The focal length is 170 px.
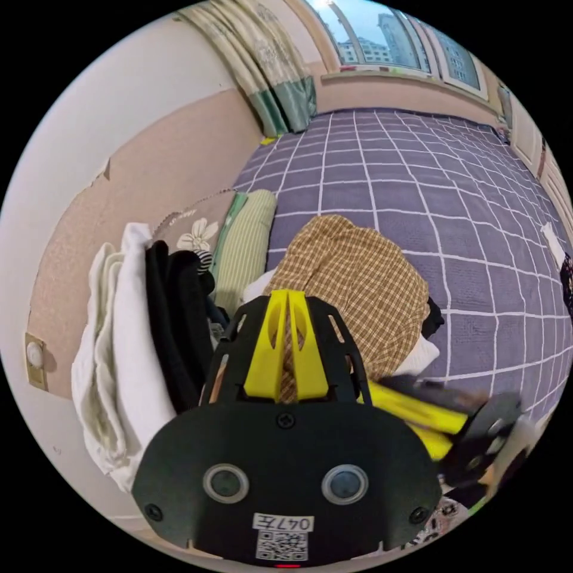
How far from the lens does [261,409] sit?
4.9 cm

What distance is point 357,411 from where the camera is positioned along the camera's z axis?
4.7 centimetres
